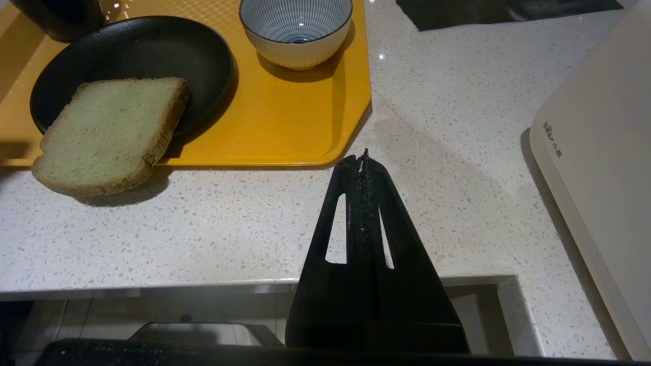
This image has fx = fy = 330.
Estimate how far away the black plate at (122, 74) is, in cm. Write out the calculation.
Physical span ≈ 19.7 cm
Edge pixels: (41, 72), (230, 78)
Span in pixels = √((230 - 41)² + (78 - 72)²) = 189 px
Depth = focal length × physical span / span in pixels = 330 × 19.7 / 189 = 34.4 cm
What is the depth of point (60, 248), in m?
0.25
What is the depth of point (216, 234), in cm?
25.8
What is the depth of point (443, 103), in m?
0.32
